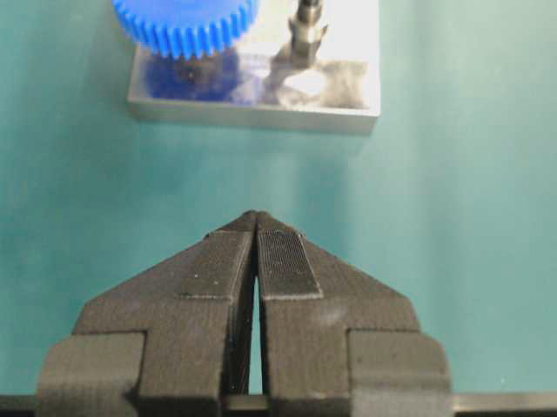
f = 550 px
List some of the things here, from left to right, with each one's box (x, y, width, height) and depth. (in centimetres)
- blue plastic gear: [112, 0, 147, 59], 28.1 cm
- silver metal base plate: [128, 0, 252, 134], 33.3 cm
- metal shaft: [290, 0, 37, 66], 31.5 cm

